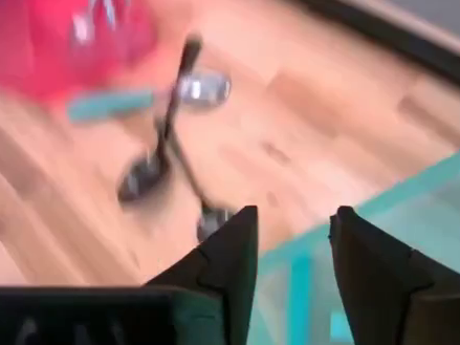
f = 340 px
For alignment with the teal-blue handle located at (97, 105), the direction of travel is left.
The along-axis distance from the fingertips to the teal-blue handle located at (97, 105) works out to 28.6 cm.
